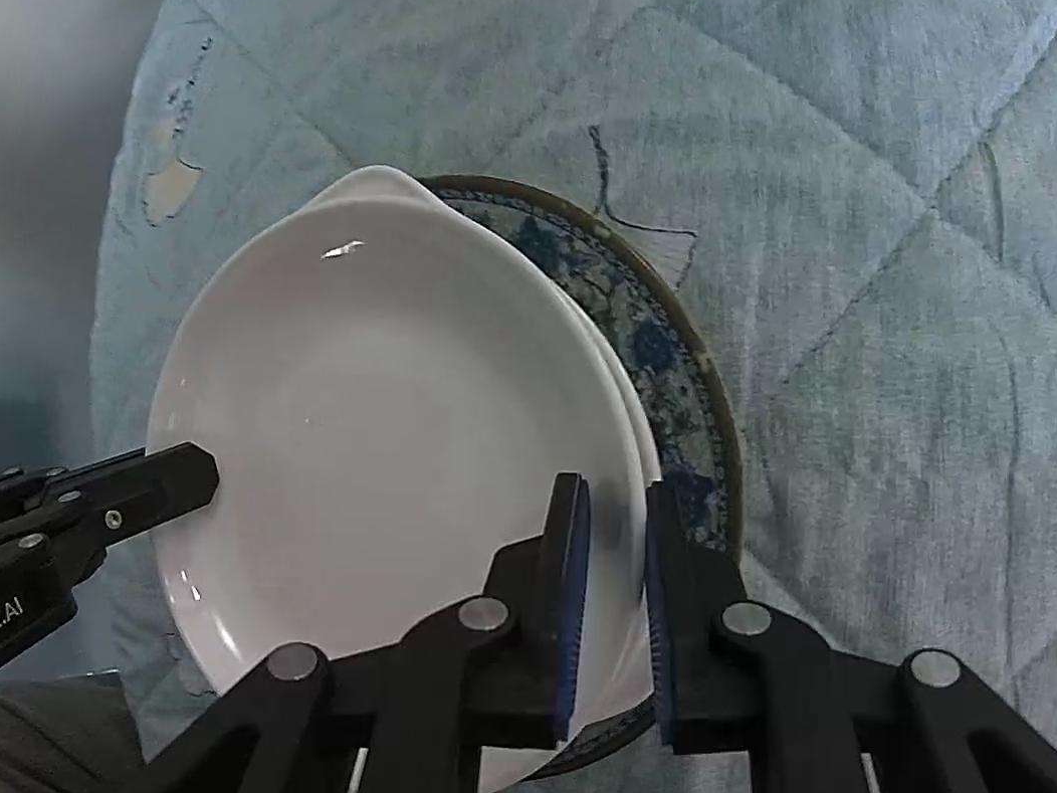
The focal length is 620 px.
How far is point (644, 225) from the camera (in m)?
0.167
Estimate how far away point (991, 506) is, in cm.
13.2
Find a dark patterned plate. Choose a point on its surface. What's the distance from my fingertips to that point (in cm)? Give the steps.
Where the fingertips would meet: pixel (617, 502), depth ≈ 12.9 cm
Dark patterned plate: pixel (578, 250), depth ≈ 15.7 cm
Ahead = object depth - fingertip depth = 15.7 - 12.9 = 2.8 cm
Right of the fingertips ≈ -1.0 cm
Down from the fingertips ≈ -5.7 cm
Distance = sqrt(ahead^2 + right^2 + down^2) = sqrt(2.8^2 + (-1.0)^2 + (-5.7)^2) = 6.4 cm
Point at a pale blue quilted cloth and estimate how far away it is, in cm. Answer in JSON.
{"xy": [986, 160], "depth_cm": 14.2}
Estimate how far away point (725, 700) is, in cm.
6.5
